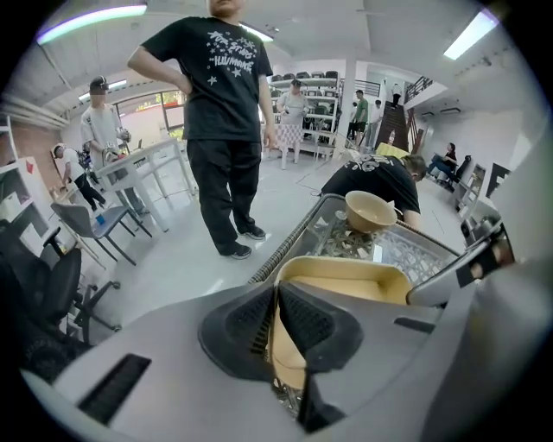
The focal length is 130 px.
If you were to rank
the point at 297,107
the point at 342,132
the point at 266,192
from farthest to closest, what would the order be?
1. the point at 342,132
2. the point at 297,107
3. the point at 266,192

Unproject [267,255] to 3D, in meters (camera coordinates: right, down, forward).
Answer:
(-0.053, 0.279, 0.955)

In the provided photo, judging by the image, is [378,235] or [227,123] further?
[227,123]

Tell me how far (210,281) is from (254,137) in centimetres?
91.2

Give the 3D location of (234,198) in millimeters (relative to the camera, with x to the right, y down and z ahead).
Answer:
(-267, -134, 846)

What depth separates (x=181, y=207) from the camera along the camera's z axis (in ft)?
4.61

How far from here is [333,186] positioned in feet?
2.70

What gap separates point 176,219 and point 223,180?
1.08 metres

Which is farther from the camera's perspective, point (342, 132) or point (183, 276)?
point (342, 132)

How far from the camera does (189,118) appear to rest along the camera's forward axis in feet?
1.31

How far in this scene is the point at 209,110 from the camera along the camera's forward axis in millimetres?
389

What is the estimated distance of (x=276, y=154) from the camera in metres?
3.02

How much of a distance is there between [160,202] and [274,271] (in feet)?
6.87

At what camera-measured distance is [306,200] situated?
1.52 meters

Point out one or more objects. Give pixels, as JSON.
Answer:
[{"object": "standing person", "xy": [221, 94]}]

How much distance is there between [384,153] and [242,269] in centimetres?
293.6

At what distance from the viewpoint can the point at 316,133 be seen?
8.307 feet

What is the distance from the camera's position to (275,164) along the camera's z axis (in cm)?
247.9
